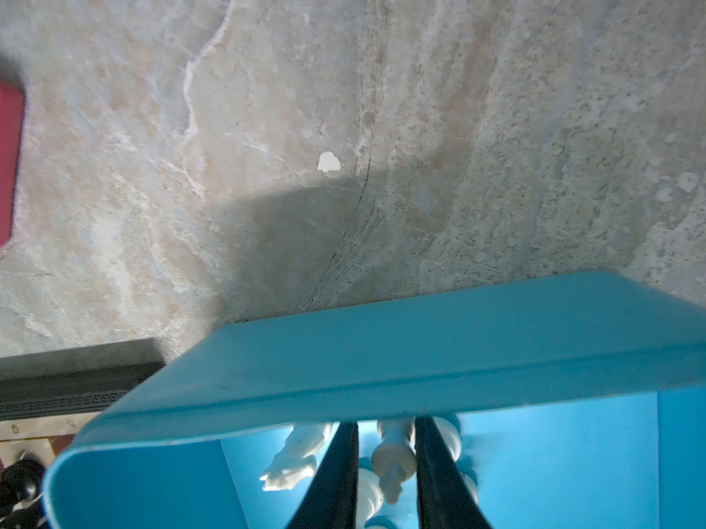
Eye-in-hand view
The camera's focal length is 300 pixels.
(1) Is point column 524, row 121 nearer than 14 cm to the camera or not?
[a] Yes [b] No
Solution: [a] Yes
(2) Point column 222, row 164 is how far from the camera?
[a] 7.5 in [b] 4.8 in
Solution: [b] 4.8 in
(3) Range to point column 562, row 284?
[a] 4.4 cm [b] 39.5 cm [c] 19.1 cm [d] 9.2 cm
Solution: [d] 9.2 cm
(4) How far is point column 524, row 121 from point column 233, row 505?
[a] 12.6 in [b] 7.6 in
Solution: [b] 7.6 in
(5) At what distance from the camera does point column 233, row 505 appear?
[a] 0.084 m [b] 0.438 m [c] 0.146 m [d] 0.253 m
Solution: [c] 0.146 m
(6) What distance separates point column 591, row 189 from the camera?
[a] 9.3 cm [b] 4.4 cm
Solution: [a] 9.3 cm
